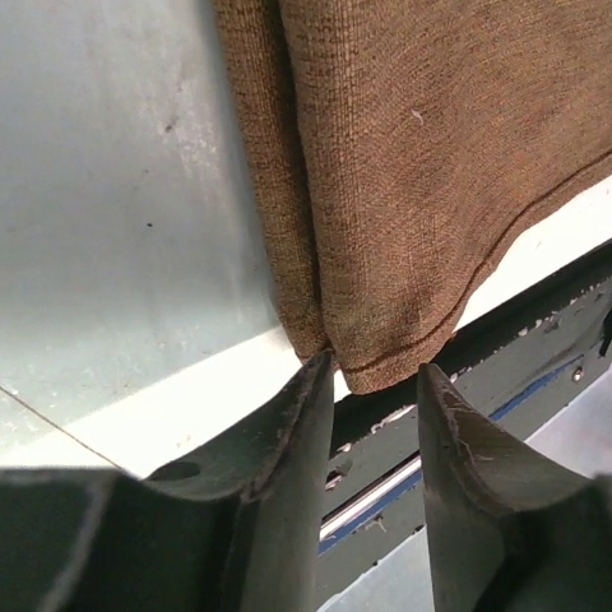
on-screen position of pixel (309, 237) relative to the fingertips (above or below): above
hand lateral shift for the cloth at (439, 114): 0.02 m right
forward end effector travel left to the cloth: 0.05 m
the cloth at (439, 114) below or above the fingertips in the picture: above
